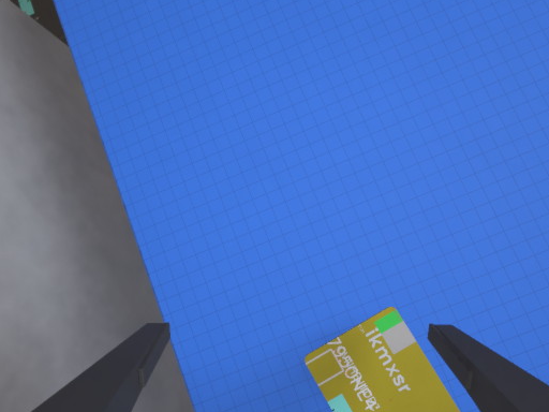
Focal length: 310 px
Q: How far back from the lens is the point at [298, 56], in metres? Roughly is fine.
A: 0.17 metres
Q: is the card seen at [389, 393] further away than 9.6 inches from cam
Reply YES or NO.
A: NO
